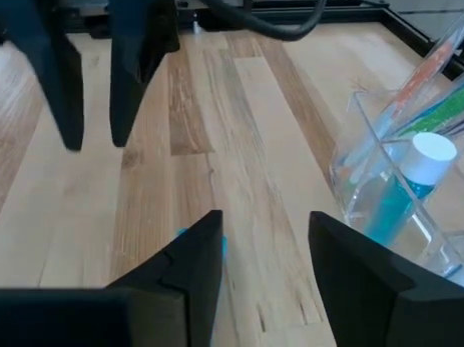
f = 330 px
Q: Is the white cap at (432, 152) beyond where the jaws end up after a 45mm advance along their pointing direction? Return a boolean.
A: true
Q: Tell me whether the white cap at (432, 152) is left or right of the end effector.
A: right
